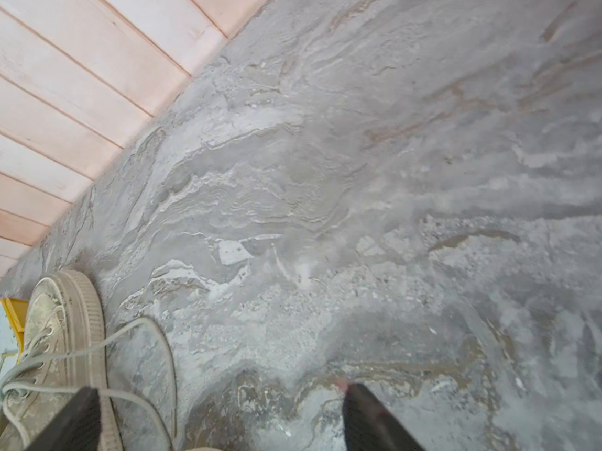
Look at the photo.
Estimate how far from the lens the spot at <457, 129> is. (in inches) It's 9.2 in away.
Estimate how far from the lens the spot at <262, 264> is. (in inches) It's 10.8 in away.
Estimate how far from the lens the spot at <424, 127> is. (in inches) It's 9.6 in away.
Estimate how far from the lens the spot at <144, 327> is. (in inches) It's 12.7 in away.
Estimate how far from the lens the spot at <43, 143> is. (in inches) It's 16.3 in away.
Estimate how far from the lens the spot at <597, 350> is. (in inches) It's 7.1 in away.
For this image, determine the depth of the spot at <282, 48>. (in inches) Roughly 13.0 in.
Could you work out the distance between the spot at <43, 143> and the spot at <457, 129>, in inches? roughly 18.8 in
